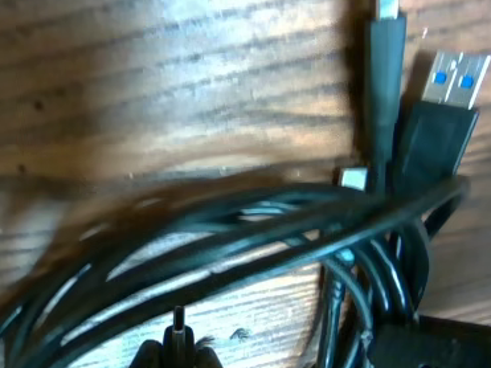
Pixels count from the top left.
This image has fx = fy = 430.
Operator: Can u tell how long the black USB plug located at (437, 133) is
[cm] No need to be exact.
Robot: 4 centimeters.
